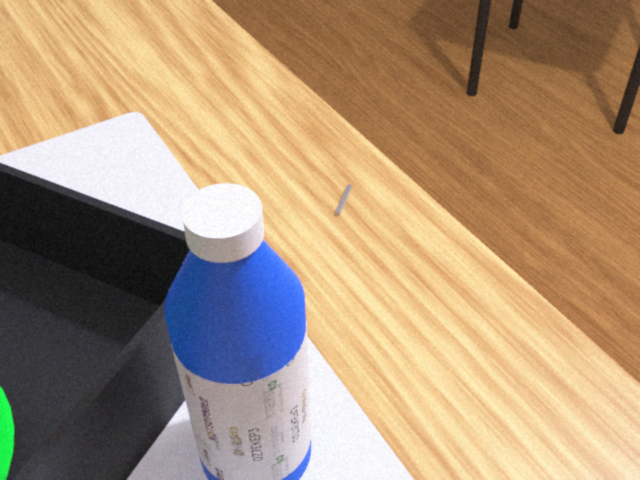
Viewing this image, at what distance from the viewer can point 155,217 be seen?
54.1cm

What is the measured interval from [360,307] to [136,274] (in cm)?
14.0

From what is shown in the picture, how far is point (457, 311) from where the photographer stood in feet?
1.568

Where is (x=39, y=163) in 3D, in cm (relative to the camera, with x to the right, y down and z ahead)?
(-21.4, -5.8, 58.5)

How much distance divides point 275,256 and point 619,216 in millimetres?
1534

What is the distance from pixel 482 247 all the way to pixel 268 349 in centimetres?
25.0

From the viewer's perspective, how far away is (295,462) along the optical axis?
38.3 centimetres

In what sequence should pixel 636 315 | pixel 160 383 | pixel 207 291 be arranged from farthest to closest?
pixel 636 315
pixel 160 383
pixel 207 291

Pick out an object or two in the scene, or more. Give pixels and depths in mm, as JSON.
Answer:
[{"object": "bottle", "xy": [240, 342], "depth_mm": 302}]

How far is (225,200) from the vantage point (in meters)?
0.292

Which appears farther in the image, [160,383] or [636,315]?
[636,315]

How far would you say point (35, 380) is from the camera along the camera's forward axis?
441 millimetres

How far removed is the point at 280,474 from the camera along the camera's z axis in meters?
0.379

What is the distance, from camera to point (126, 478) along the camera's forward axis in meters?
0.399

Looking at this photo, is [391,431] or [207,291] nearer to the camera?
[207,291]

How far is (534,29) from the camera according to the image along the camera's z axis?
2.253 meters

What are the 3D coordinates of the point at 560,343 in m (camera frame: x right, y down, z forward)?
(0.144, 0.062, 0.459)

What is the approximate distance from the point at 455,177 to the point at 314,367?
54.93 inches
